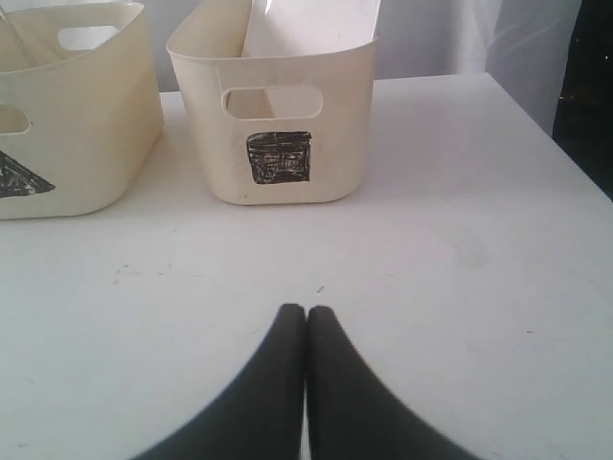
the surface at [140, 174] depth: 52.6 cm
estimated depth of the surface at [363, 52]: 34.4 cm
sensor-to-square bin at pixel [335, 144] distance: 39.9 cm
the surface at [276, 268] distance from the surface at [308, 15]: 30.9 cm
